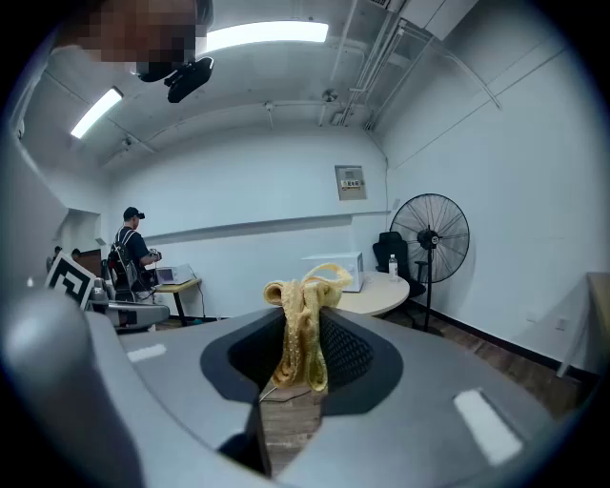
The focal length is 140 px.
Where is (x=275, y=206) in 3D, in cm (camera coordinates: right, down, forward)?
(-40.0, -43.4, 190.4)

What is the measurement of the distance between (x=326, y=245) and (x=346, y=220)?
1.600 feet

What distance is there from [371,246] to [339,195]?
887mm

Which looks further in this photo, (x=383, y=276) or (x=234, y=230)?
(x=234, y=230)

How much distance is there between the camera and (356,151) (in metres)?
2.034

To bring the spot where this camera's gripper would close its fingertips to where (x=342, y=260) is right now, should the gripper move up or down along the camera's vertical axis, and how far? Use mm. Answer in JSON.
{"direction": "down", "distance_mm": 102}

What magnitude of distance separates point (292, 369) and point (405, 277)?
2.238m

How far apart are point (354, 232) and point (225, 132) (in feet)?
8.600

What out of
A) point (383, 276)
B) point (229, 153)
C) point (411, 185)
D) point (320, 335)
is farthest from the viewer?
point (229, 153)

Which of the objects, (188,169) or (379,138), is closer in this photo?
(188,169)

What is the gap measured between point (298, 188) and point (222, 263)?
1570 mm

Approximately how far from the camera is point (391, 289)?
34.56 inches

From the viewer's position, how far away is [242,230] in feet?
6.569

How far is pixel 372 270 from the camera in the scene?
2.041m

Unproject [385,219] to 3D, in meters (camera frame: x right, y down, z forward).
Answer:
(1.244, -0.290, 2.064)

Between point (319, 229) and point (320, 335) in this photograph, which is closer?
point (320, 335)

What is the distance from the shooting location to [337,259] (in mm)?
992

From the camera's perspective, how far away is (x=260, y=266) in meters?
2.011

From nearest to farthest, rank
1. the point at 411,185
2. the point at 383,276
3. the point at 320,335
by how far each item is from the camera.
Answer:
1. the point at 320,335
2. the point at 383,276
3. the point at 411,185

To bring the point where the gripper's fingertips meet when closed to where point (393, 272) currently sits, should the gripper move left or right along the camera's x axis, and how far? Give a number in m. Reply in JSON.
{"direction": "right", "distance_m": 0.671}

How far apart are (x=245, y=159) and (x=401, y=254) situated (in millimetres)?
2652

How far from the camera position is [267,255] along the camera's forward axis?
6.639 feet

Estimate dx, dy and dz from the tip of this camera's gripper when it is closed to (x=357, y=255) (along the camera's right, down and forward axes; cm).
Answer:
(37.4, 7.0, 86.6)

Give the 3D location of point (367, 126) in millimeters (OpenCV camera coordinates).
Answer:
(1067, -1932, 2002)

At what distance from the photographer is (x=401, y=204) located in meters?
1.879

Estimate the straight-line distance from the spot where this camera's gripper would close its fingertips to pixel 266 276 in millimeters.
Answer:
2051

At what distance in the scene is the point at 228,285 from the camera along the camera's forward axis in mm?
1963
